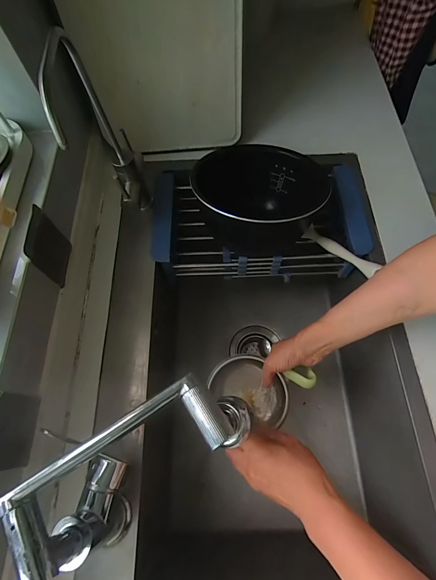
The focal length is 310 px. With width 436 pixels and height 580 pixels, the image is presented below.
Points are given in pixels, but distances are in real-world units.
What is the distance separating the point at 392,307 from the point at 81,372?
0.431m

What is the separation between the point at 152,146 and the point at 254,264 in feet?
0.975

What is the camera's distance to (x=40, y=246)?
1.250 feet

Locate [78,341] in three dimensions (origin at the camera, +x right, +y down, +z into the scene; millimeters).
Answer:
(-208, 76, 453)

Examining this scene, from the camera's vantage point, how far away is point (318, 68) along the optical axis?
944 mm

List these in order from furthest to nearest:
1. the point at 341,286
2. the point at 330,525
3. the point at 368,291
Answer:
1. the point at 341,286
2. the point at 368,291
3. the point at 330,525

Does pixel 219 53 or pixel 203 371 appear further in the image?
pixel 203 371

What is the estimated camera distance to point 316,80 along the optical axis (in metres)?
0.995

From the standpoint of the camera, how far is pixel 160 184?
1.919 ft

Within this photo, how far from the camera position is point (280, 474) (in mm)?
335

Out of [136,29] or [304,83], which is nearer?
[136,29]

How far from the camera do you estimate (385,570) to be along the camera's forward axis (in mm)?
258

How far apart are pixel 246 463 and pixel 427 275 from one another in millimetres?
303

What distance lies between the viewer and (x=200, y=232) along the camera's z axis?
2.001ft

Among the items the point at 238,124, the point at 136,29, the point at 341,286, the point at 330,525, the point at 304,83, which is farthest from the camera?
the point at 304,83

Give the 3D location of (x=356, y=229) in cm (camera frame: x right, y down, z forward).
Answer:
(23.9, -10.5, 52.6)

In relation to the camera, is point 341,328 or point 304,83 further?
point 304,83

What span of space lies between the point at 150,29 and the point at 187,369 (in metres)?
0.589

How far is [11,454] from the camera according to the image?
0.327 meters

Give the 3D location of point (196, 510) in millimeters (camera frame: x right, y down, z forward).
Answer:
(-35, 363, 503)

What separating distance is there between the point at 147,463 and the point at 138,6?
27.37 inches

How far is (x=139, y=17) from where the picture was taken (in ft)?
1.388

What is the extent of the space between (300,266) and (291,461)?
0.324 meters
